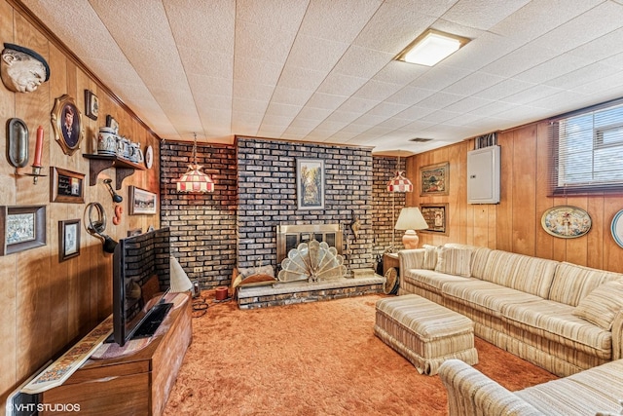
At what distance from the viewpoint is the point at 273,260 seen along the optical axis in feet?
13.0

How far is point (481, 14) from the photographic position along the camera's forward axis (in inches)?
52.4

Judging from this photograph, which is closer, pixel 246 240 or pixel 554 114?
pixel 554 114

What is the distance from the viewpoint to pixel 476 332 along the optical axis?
2717 mm

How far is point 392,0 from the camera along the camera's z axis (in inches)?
49.1

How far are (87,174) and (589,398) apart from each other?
3184 millimetres

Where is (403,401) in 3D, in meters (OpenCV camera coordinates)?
(0.61, 1.29, 1.78)

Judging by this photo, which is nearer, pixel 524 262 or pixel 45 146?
pixel 45 146

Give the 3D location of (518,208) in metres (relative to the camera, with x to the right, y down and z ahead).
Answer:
(2.54, 0.00, 3.27)

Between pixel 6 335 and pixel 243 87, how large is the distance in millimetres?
2000

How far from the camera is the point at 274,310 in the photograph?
338 cm

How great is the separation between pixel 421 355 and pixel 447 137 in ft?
9.73

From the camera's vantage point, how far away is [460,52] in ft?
5.45

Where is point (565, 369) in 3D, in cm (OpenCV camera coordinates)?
(193, 123, 203)

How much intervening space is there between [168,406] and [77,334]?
745 millimetres

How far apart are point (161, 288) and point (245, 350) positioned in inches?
36.8

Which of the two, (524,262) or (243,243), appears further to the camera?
(243,243)

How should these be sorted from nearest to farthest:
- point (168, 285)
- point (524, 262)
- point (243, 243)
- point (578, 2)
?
point (578, 2) → point (168, 285) → point (524, 262) → point (243, 243)

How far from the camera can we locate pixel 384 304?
2.57 m

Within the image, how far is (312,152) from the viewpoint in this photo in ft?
13.6

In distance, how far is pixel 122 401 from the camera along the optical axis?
55.7 inches

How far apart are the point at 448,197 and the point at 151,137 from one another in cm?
445

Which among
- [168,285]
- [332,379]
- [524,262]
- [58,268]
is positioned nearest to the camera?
[58,268]
